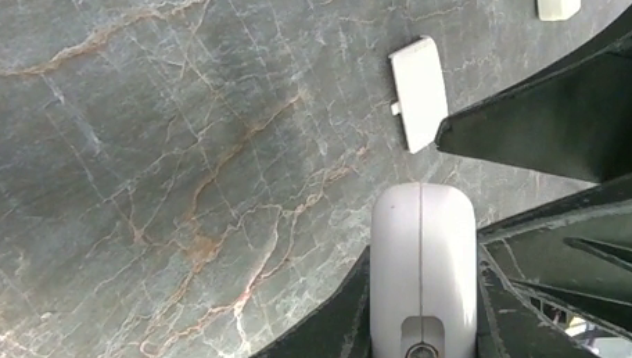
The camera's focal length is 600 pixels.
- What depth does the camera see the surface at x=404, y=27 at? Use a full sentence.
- The depth of the surface at x=404, y=27 is 276 mm.
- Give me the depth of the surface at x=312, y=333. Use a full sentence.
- The surface at x=312, y=333 is at a depth of 92 mm.
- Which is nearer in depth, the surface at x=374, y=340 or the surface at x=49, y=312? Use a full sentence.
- For the surface at x=374, y=340 versus the surface at x=49, y=312, closer to the camera is the surface at x=374, y=340.
